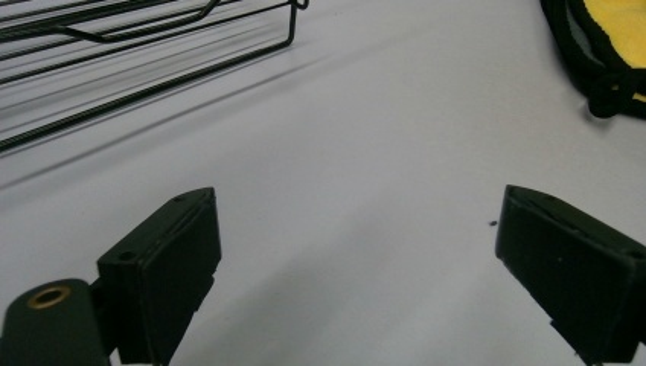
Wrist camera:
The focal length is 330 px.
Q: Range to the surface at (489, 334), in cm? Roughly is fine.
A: Approximately 14 cm.
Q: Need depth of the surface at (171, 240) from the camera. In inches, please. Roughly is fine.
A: Approximately 3 in.
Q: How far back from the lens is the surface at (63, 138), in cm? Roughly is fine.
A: Approximately 17 cm.
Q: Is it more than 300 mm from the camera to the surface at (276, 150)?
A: No.
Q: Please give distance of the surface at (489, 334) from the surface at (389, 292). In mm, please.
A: Approximately 44 mm.
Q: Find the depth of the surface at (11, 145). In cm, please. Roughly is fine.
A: Approximately 17 cm.
